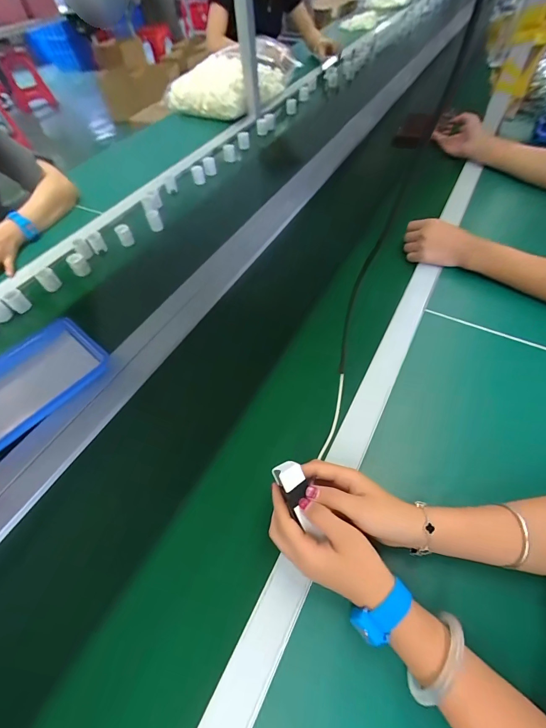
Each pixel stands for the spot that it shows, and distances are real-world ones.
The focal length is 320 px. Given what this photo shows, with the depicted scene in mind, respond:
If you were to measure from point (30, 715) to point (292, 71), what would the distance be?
1783 millimetres

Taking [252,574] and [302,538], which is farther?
[252,574]

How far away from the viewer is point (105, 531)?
695mm

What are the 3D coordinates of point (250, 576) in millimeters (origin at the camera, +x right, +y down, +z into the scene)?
(-29, 272, 413)

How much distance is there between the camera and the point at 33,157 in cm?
74.5

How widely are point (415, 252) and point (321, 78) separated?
1.089m

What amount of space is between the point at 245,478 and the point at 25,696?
475mm

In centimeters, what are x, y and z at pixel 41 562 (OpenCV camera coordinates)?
(-43.8, 37.6, 61.2)

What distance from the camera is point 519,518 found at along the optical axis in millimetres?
324

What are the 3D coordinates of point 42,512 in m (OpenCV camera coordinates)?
(-0.460, 0.296, 0.646)

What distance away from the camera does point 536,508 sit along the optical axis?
329 millimetres

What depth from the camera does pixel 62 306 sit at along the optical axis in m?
0.692

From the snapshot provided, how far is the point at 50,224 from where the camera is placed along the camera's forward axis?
0.795m

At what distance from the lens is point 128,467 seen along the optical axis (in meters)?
0.755

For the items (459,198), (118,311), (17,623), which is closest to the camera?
(17,623)

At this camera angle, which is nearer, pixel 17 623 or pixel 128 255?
pixel 17 623

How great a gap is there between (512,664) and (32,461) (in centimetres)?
60.6

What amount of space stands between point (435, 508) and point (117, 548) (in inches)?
26.08

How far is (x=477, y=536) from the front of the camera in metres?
0.319

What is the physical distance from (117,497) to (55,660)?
27.1cm

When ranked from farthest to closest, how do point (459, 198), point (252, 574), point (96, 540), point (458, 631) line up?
point (459, 198), point (96, 540), point (252, 574), point (458, 631)

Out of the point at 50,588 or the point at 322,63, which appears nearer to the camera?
the point at 50,588

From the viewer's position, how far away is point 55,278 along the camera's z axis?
2.125 ft
